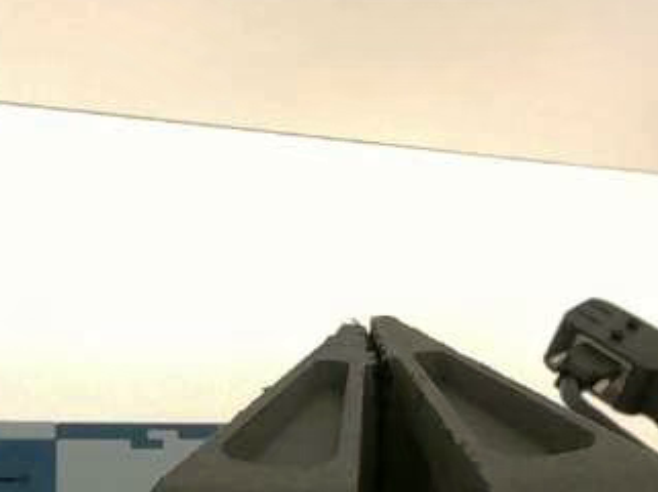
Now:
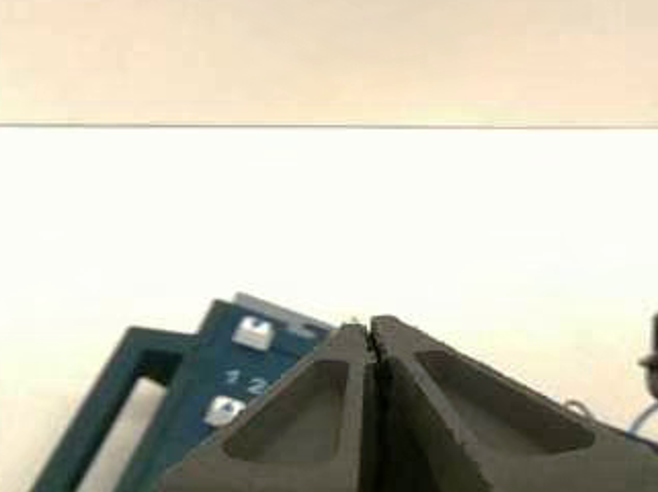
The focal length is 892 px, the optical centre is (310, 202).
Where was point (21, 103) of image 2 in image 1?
out of view
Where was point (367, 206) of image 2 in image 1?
[320, 216]
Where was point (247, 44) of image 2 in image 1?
[215, 42]
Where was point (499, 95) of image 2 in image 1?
[458, 120]
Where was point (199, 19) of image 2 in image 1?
[171, 12]
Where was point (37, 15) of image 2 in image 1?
out of view
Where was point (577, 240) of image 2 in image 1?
[522, 270]
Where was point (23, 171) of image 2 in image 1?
out of view
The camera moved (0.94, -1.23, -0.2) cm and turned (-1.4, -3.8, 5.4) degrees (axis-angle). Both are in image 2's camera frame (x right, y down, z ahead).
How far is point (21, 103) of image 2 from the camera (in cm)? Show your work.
Match in image 1: out of view, so can't triangulate
Depth ≈ 72.9 cm
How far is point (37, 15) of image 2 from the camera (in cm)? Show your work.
Match in image 1: out of view, so can't triangulate
Depth ≈ 67.6 cm
